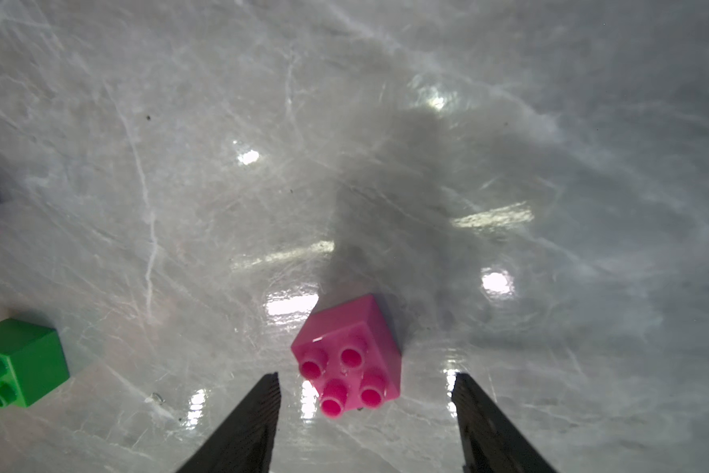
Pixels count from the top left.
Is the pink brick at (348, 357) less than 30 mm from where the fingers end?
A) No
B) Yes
B
